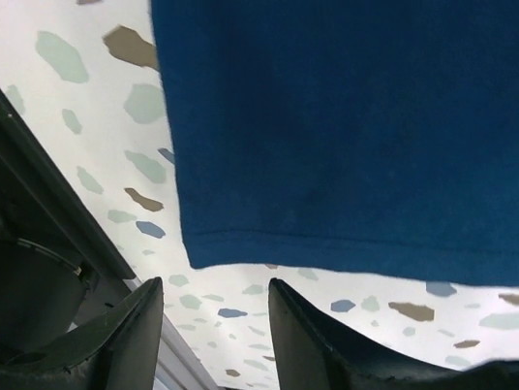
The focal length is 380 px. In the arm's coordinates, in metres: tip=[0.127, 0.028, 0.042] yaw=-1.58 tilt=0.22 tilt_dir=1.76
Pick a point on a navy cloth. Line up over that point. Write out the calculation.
Navy cloth: at (347, 131)
Going straight down, the gripper lands at: (230, 219)
Error right in the image ≈ 0.037 m
Error up in the image ≈ 0.052 m
Image right, in the arm's axes = (cos(yaw), sin(yaw)) = (cos(-1.58), sin(-1.58)) = (-0.009, -1.000)
Image up, in the arm's axes = (-sin(yaw), cos(yaw)) = (1.000, -0.009)
Move = error right × image right + error up × image up = 0.037 × (-0.009, -1.000) + 0.052 × (1.000, -0.009) = (0.052, -0.037) m
Target = tip + move = (0.127, 0.028) + (0.052, -0.037) = (0.179, -0.009) m
Length of the move = √(0.052² + (-0.037)²) = 0.064 m
Lined up before the move (within 0.02 m)? 0.064 ≥ 0.02, so no
